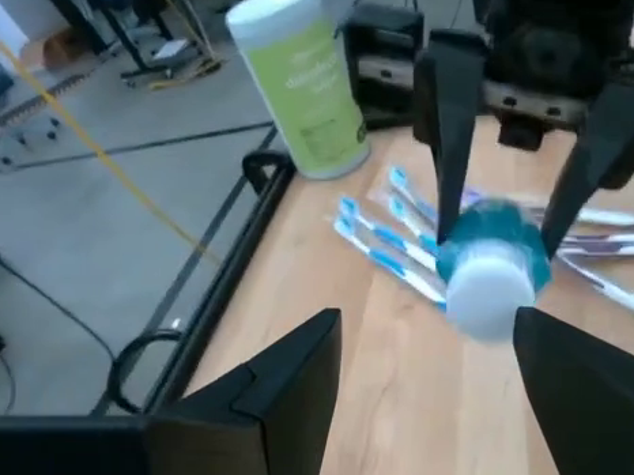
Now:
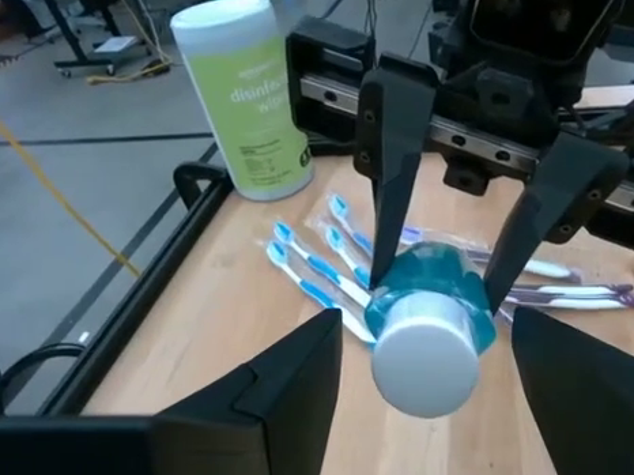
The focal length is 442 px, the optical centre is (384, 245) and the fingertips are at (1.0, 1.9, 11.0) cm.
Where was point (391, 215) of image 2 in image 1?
[451, 179]
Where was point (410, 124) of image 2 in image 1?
[463, 93]
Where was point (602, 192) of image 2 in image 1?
out of view
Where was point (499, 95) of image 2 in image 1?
[546, 54]
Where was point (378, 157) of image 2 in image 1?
[436, 126]
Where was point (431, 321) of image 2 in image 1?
[495, 264]
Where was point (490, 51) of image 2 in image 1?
[535, 10]
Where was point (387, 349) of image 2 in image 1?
[457, 292]
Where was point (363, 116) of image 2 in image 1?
[419, 90]
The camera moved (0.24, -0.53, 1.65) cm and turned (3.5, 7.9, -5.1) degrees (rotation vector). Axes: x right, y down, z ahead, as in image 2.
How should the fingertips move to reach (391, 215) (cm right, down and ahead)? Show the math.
Match in image 1: (451, 179)
Lens distortion: small
Without the rotation = (451, 179) rotated by (-3.5, -7.9, 5.1) degrees = (394, 210)
Disparity in y = 210 − 215 = -5 px, too small to triangulate
Depth ≈ 15.6 cm
Right of the camera = (x − centre x) × depth / focal length = (391 − 384) × 15.6 / 442 = 0.2 cm
Down from the camera = (y − centre y) × depth / focal length = (215 − 245) × 15.6 / 442 = -1.1 cm
From the fingertips = (right, down, depth) − fingertips = (0.2, -1.1, 15.6) − (1.0, 1.9, 11.0) = (-0.8, -3.0, 4.6) cm
Would the fingertips close on that exact spot? no
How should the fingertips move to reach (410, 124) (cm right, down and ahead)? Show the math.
Match in image 1: (463, 93)
Lens distortion: small
Without the rotation = (463, 93) rotated by (-3.5, -7.9, 5.1) degrees = (412, 129)
Disparity in y = 129 − 124 = 5 px, too small to triangulate
Depth ≈ 16.7 cm
Right of the camera = (x − centre x) × depth / focal length = (410 − 384) × 16.7 / 442 = 1.0 cm
Down from the camera = (y − centre y) × depth / focal length = (124 − 245) × 16.7 / 442 = -4.6 cm
From the fingertips = (right, down, depth) − fingertips = (1.0, -4.6, 16.7) − (1.0, 1.9, 11.0) = (0.0, -6.5, 5.7) cm
Would the fingertips close on that exact spot? no
